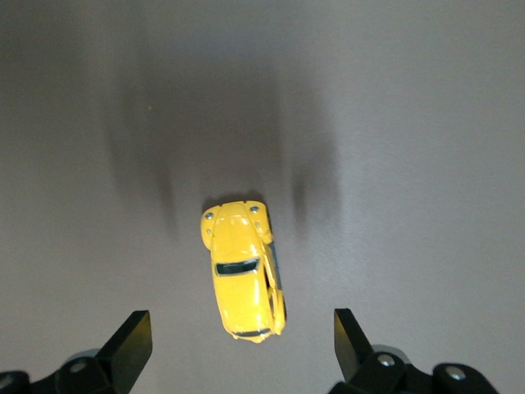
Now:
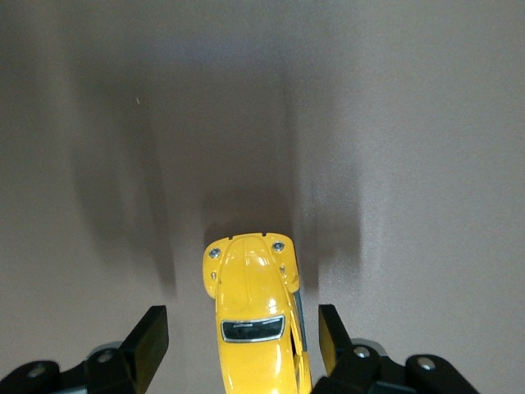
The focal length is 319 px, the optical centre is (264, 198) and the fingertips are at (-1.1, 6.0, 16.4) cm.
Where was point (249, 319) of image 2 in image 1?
[234, 261]
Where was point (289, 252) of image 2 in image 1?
[263, 213]
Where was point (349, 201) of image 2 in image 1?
[323, 174]
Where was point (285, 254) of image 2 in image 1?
[259, 214]
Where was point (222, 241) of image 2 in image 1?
[214, 208]
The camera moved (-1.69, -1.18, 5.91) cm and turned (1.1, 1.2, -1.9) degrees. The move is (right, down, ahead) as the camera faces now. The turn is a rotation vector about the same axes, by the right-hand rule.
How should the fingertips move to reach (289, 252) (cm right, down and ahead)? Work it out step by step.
Same point in image 1: (263, 213)
Lens distortion: small
Without the rotation = (263, 213) rotated by (-1.1, -1.2, 1.9) degrees = (256, 219)
Disparity in x = 256 - 289 = -33 px
Pixels from centre = 256 - 264 = -8 px
Depth = (focal length × move right - pixels from centre × move ahead) / disparity = (319 × (-1.69) - (-8) × 5.91) / (-33) = (-539.11 - (-47.28)) / (-33) = -491.83 / (-33) = 14.9 cm
Right of the camera = (x - centre x) × depth / focal length = (289 - 264) × 14.9 / 319 = 1.2 cm
Down from the camera = (y - centre y) × depth / focal length = (252 - 198) × 14.9 / 319 = 2.5 cm
Offset = (right, down, depth) - fingertips = (1.2, 2.5, 14.9) - (-1.1, 6.0, 16.4) = (2.3, -3.5, -1.5) cm
Between the fingers? no
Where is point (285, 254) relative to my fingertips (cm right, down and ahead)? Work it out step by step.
Same point in image 1: (259, 214)
Lens distortion: small
Without the rotation = (259, 214) rotated by (-1.1, -1.2, 1.9) degrees = (252, 220)
Disparity in y = 220 - 254 = -34 px
Pixels from centre = 220 - 198 = 22 px
Depth = (focal length × move down - pixels from centre × move ahead) / disparity = (319 × (-1.18) - 22 × 5.91) / (-34) = (-376.42 - 130.02) / (-34) = -506.44 / (-34) = 14.9 cm
Right of the camera = (x - centre x) × depth / focal length = (285 - 264) × 14.9 / 319 = 1.0 cm
Down from the camera = (y - centre y) × depth / focal length = (254 - 198) × 14.9 / 319 = 2.6 cm
Offset = (right, down, depth) - fingertips = (1.0, 2.6, 14.9) - (-1.1, 6.0, 16.4) = (2.1, -3.4, -1.5) cm
Between the fingers? no
